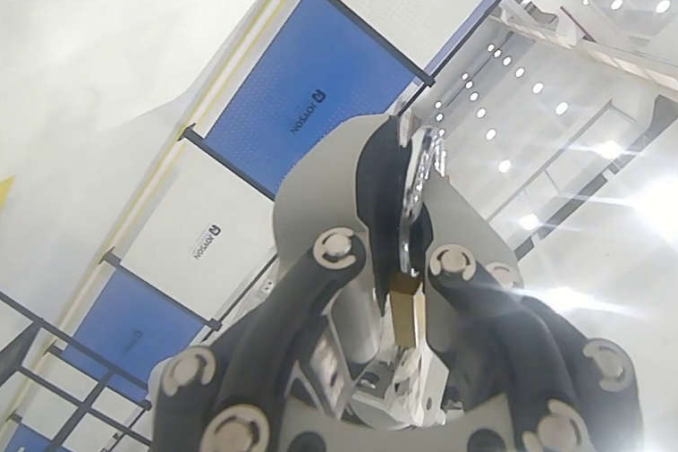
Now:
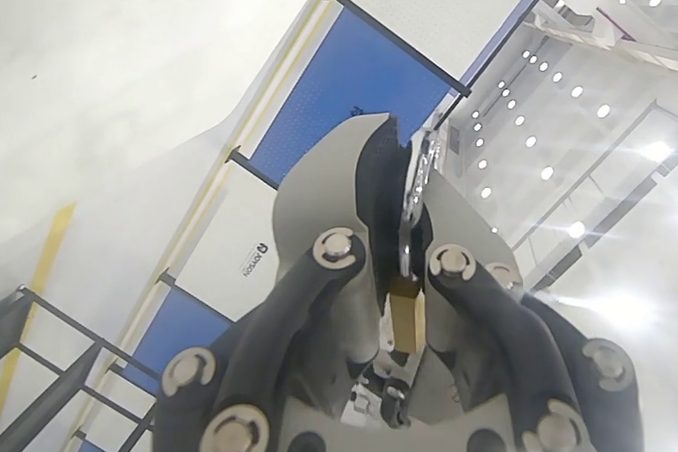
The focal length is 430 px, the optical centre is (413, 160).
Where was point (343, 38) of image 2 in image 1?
[308, 19]
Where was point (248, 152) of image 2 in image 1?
[203, 131]
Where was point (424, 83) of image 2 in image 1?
[388, 71]
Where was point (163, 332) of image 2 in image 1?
[105, 314]
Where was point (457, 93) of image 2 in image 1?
[421, 82]
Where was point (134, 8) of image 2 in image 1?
out of view
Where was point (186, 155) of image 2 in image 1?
[137, 131]
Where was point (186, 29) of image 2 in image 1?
[146, 0]
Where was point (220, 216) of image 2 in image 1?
[171, 195]
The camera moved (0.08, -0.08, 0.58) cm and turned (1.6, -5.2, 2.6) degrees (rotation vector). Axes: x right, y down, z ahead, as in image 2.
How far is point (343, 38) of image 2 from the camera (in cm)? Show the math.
Match in image 1: (308, 19)
Lens distortion: small
Corrected for the turn = (308, 19) rotated by (-1.6, 5.2, -2.6) degrees = (343, 39)
Parallax in y = 39 − 38 = 1 px, too small to triangulate
Depth ≈ 308.9 cm
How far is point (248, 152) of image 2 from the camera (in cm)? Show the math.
Match in image 1: (203, 131)
Lens distortion: small
Corrected for the turn = (203, 131) rotated by (-1.6, 5.2, -2.6) degrees = (249, 152)
Parallax in x = 249 − 248 = 1 px, too small to triangulate
Depth ≈ 353.8 cm
